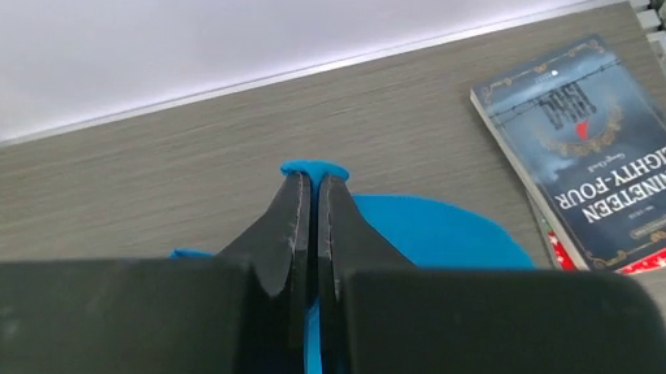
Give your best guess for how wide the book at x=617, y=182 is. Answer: 14.9 cm
